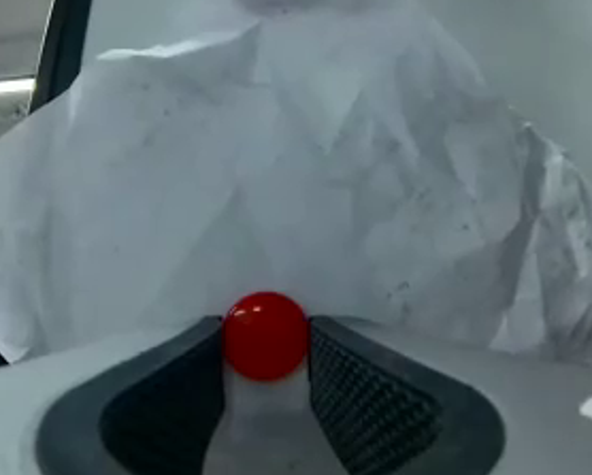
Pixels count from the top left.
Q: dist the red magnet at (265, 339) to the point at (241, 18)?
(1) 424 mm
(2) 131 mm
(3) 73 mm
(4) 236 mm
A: 2
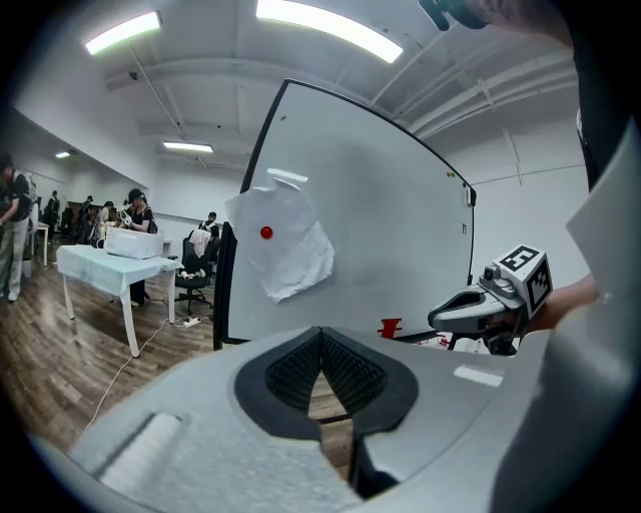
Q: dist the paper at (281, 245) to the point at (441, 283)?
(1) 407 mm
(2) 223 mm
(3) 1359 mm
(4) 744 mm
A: 4
